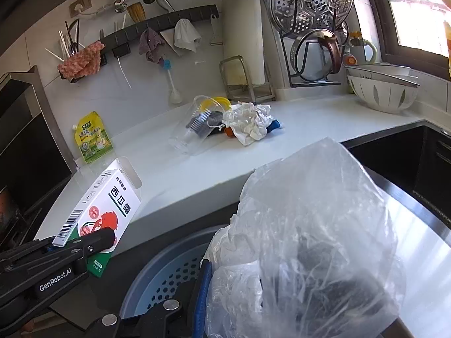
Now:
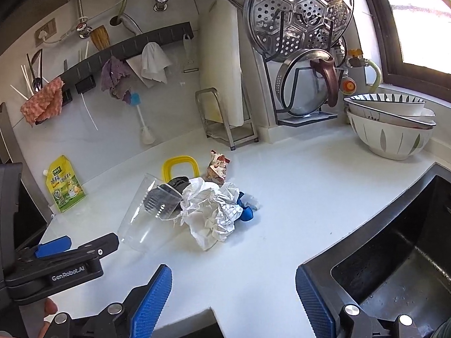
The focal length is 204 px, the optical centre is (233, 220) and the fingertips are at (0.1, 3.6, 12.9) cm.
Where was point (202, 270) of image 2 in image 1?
[244, 156]
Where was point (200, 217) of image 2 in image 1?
[241, 123]
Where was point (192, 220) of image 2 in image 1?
[234, 125]
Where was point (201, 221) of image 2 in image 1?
[241, 128]
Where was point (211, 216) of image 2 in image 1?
[249, 123]
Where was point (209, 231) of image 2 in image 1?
[247, 135]
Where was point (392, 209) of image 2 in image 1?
[384, 132]
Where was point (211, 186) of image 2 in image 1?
[249, 104]
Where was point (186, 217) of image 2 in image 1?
[230, 123]
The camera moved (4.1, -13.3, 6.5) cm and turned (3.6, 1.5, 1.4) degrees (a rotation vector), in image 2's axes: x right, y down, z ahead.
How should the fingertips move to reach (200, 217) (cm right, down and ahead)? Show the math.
Match in image 1: (241, 123)
Lens distortion: too large to triangulate
Depth by eye: about 24.1 cm
Right of the camera = (x - centre x) * depth / focal length = (200 - 233) * 24.1 / 204 = -3.9 cm
Down from the camera = (y - centre y) * depth / focal length = (217 - 220) * 24.1 / 204 = -0.4 cm
From the fingertips = (right, down, depth) - fingertips = (-3.9, -0.4, 24.1) - (0.1, 3.6, 12.9) = (-4.0, -4.0, 11.2) cm
If I closed now, would that point be between the fingertips? no
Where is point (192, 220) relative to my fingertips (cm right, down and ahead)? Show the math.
Match in image 1: (234, 125)
Lens distortion: too large to triangulate
Depth by eye: about 24.4 cm
Right of the camera = (x - centre x) * depth / focal length = (192 - 233) * 24.4 / 204 = -4.9 cm
Down from the camera = (y - centre y) * depth / focal length = (220 - 220) * 24.4 / 204 = 0.0 cm
From the fingertips = (right, down, depth) - fingertips = (-4.9, 0.0, 24.4) - (0.1, 3.6, 12.9) = (-5.0, -3.6, 11.5) cm
If I closed now, would that point be between the fingertips? no
